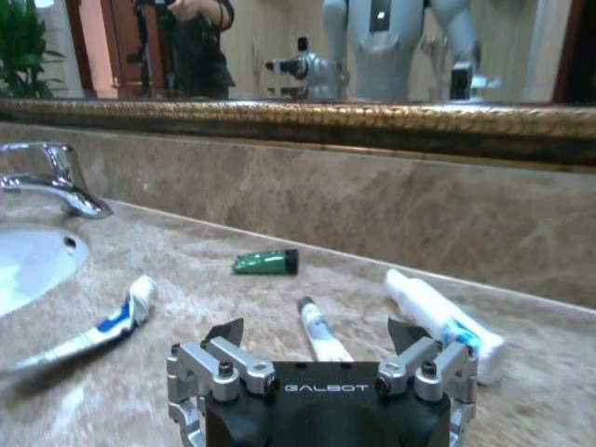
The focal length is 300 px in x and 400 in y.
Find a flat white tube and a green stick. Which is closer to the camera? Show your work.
Flat white tube: at (314, 326), depth ≈ 33.0 cm
Green stick: at (265, 264), depth ≈ 44.7 cm
Compare the depths: 33.0 < 44.7
Closer: flat white tube
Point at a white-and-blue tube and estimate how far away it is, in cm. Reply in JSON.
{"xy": [91, 339], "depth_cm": 32.3}
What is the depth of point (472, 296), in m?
0.396
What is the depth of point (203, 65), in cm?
154.3
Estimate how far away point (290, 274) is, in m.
0.450
